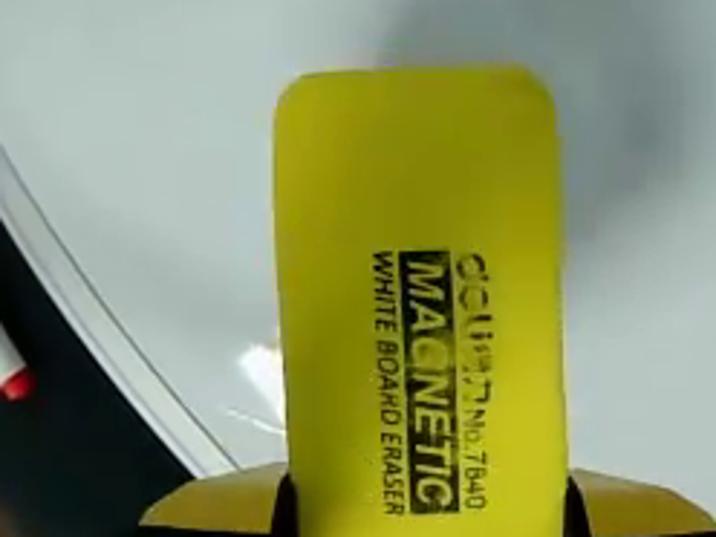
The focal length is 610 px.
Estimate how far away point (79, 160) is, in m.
0.18
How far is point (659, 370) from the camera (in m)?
0.19
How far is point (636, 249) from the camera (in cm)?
18.9
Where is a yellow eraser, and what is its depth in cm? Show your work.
Pixel: (420, 197)
Endpoints: (288, 367), (562, 358)
Apparent size = sqrt((562 - 288)^2 + (367 - 358)^2) = 274 px
Real size: about 4.1 cm
Distance = focal length * real size / apparent size = 610 * 4.1 / 274 = 9.1 cm
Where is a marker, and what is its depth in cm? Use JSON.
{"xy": [1, 359], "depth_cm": 18.9}
